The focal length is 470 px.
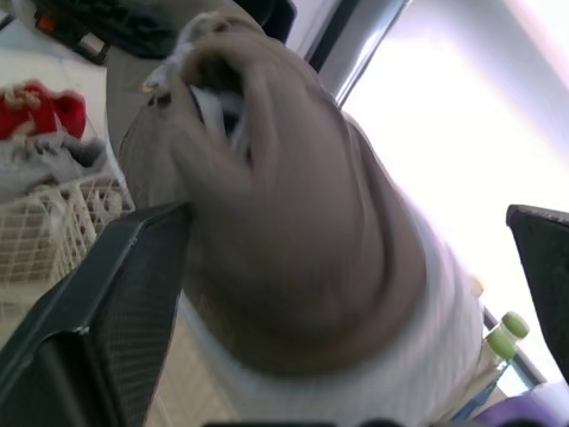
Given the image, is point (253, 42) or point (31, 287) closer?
point (253, 42)

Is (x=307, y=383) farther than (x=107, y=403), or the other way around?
(x=307, y=383)

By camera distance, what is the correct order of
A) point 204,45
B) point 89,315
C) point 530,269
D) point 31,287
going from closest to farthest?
point 89,315
point 530,269
point 204,45
point 31,287

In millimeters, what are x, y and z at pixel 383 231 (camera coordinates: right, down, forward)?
(24, 4, 109)

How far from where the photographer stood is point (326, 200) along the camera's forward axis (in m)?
0.10

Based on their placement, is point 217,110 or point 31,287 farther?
point 31,287

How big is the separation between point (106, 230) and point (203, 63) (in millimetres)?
62

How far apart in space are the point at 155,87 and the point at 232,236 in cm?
6.9

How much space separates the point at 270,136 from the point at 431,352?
2.58 inches

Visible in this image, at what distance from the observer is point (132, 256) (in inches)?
2.99

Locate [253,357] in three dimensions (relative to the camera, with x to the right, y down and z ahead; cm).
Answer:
(-0.7, 3.2, 10.6)

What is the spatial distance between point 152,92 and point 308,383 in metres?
0.10

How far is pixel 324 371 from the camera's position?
0.11 meters

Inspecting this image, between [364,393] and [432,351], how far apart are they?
0.069 ft

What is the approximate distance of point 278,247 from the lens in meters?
0.10

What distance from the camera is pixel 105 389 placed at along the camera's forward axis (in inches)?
2.67

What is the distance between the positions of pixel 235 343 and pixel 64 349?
0.05 m

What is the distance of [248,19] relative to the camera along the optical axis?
135 mm

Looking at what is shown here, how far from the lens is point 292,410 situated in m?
0.10

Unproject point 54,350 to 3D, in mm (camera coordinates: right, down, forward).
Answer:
(-31, 18, 64)

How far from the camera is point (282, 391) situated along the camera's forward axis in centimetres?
10.6

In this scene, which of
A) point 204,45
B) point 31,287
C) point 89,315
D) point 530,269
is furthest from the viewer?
point 31,287

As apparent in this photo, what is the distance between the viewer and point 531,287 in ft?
0.30
